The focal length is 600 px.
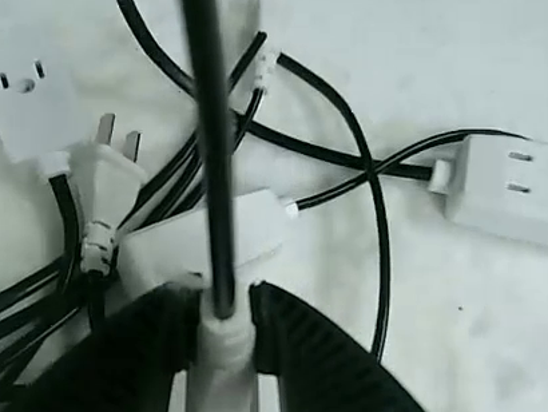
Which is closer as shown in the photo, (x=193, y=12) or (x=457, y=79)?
(x=193, y=12)

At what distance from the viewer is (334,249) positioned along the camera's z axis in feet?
0.670

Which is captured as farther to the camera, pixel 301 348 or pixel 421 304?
pixel 421 304

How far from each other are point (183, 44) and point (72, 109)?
5.9 centimetres

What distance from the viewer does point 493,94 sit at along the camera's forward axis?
0.240 metres

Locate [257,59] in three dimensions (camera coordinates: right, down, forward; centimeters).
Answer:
(-0.6, -5.4, 22.5)

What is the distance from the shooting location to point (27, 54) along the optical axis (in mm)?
207

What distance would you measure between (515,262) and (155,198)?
0.125 metres

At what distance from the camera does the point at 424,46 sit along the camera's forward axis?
0.815 ft

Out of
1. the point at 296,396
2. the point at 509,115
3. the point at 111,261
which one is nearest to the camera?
the point at 296,396

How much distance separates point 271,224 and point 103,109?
3.41 inches

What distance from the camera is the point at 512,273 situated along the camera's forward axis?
20.6cm

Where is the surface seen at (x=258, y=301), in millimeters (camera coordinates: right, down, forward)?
(-3, 21, 130)

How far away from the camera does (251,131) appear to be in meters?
0.219

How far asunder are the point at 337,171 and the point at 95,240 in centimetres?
8.8

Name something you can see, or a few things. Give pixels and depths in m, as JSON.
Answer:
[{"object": "loose two-prong plug", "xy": [118, 166], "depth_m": 0.196}, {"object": "white plug", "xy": [221, 387], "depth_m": 0.120}, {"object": "socket", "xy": [24, 99], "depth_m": 0.199}]

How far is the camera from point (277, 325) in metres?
0.120

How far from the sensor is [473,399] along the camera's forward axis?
0.185 meters
